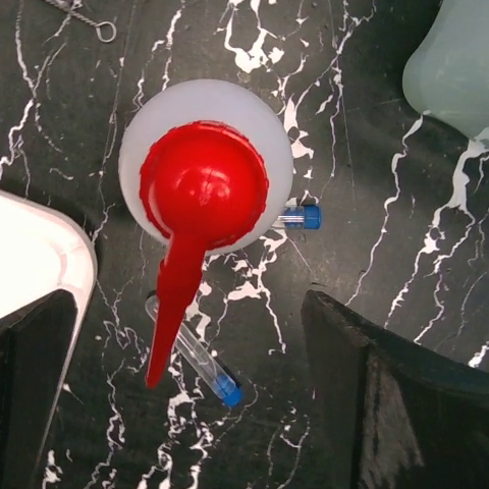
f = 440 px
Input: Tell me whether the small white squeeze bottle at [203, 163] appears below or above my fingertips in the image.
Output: above
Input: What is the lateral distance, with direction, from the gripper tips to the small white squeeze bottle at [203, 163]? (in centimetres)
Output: 0.7 to the right
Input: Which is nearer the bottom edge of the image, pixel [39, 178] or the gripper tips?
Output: the gripper tips
